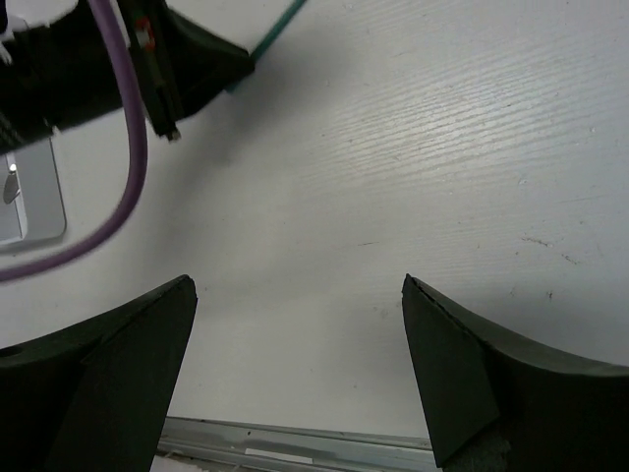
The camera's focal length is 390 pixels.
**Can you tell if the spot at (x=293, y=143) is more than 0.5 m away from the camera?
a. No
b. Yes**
a

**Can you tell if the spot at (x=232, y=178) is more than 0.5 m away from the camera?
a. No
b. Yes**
a

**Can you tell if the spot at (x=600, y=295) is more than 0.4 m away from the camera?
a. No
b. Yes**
a

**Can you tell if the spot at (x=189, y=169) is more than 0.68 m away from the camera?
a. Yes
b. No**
b

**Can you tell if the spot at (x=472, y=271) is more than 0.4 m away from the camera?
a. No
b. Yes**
a

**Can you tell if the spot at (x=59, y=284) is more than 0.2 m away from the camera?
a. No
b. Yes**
b

